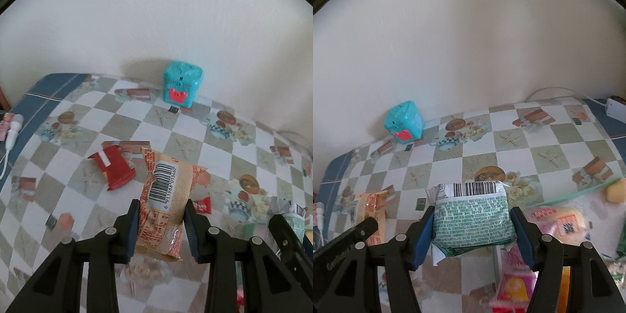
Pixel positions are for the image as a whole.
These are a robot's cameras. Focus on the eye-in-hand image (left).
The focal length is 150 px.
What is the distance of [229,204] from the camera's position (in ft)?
0.72

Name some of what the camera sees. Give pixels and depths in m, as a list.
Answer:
- orange-tan snack packet [168, 199]: 0.107 m
- checkered tablecloth [122, 115]: 0.305 m
- red snack packet [115, 167]: 0.216 m
- small red candy [202, 205]: 0.206 m
- turquoise cube toy [182, 85]: 0.273 m

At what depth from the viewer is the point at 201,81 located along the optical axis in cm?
27.6

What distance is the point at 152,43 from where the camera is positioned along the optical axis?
0.932 ft

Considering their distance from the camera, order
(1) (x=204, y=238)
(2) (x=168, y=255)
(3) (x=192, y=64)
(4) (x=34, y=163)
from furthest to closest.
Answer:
(3) (x=192, y=64), (4) (x=34, y=163), (2) (x=168, y=255), (1) (x=204, y=238)

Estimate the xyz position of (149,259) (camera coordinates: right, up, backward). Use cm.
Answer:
(-1.1, -14.5, -17.2)

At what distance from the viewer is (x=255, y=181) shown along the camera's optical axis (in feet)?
0.81

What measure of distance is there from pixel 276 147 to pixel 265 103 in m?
0.12

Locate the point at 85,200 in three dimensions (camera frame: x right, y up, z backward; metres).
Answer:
(-0.114, -0.069, -0.209)

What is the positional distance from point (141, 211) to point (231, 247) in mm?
69

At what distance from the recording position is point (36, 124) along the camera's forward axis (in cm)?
28.5

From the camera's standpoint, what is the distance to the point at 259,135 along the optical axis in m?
0.31

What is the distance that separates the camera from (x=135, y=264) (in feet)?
0.55

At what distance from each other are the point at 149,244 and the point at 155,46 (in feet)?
1.26

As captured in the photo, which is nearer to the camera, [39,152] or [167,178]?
[167,178]

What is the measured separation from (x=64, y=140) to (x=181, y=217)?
0.28m

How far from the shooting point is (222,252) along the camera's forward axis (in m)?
0.05

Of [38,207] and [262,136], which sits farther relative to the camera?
[262,136]
